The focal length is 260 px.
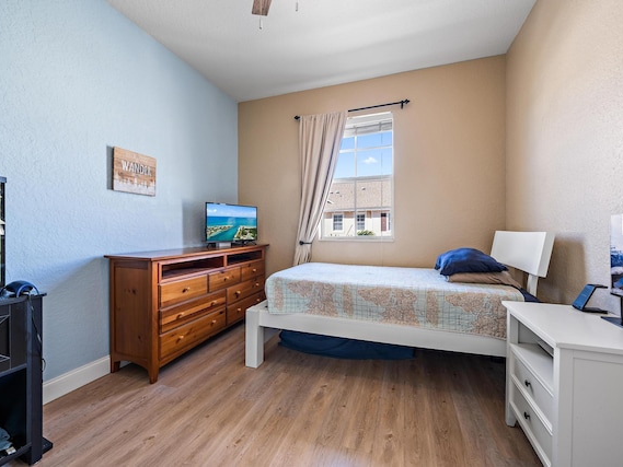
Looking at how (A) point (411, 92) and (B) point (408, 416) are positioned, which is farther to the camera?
(A) point (411, 92)

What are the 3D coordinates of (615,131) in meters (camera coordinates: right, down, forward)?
(1.54, -0.52, 1.23)

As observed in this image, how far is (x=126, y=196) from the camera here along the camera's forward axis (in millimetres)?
2227

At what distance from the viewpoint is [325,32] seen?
2329 millimetres

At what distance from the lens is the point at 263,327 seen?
217 centimetres

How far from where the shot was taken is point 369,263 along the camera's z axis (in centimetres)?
311

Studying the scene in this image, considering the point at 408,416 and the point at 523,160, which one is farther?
the point at 523,160

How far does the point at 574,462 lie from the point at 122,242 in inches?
116

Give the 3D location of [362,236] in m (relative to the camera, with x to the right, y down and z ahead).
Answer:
(0.65, 0.04, 3.17)

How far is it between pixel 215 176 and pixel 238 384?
7.84ft

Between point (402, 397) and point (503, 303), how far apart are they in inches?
35.0

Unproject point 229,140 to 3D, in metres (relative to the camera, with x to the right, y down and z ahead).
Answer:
(-1.10, -1.27, 3.53)

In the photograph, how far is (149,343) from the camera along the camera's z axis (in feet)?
6.20

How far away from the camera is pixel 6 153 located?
1555 millimetres

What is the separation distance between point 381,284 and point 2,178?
2.17 metres

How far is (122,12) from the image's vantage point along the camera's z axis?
7.12ft

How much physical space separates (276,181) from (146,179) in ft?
5.06

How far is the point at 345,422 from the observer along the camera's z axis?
4.84 feet

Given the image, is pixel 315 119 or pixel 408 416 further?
pixel 315 119

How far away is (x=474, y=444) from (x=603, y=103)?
6.33 ft

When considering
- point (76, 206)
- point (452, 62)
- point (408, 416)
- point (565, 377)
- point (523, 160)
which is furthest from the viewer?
point (452, 62)

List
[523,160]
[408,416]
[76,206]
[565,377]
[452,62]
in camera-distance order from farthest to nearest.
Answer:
1. [452,62]
2. [523,160]
3. [76,206]
4. [408,416]
5. [565,377]

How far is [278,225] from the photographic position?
352 centimetres
